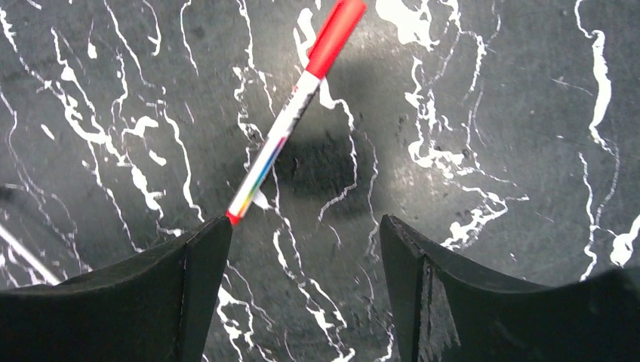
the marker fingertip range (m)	0.077
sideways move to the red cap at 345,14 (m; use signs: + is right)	0.021
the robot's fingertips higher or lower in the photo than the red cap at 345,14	lower
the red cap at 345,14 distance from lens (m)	0.161
